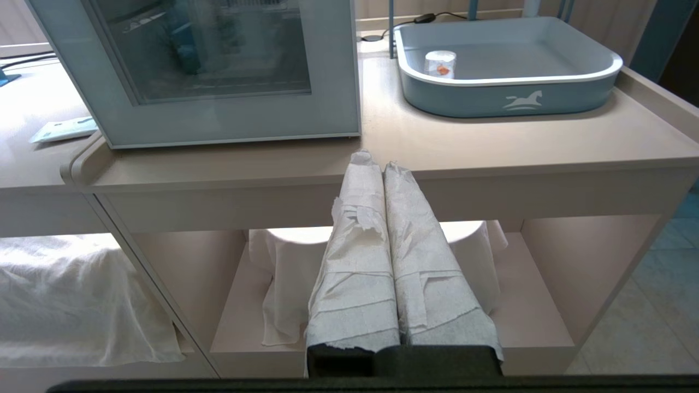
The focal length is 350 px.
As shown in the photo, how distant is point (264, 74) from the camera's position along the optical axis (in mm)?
455

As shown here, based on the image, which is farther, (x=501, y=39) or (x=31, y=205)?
(x=501, y=39)

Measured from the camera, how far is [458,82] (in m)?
0.522

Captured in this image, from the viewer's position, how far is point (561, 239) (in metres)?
0.806

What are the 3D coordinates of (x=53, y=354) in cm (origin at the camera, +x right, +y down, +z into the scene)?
(-69.1, 36.0, 82.3)

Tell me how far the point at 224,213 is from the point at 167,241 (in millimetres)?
229

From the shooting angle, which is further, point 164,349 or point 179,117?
point 164,349

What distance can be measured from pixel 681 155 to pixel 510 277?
0.524 meters

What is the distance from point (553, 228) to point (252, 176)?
71.7cm

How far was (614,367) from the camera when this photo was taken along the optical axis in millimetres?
1105

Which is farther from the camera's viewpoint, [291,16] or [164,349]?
[164,349]

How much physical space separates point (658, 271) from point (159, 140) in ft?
5.556

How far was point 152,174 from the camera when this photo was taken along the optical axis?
19.31 inches

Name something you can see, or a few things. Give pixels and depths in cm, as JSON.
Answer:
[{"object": "mini fridge", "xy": [218, 76], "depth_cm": 45.8}, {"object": "tray", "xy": [507, 93], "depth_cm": 52.1}]

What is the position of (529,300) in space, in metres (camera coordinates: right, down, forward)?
(0.426, 0.242, 0.849)

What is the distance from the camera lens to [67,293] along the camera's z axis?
80.0cm

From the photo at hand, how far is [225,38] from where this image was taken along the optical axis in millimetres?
429

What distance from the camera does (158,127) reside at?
1.655 ft
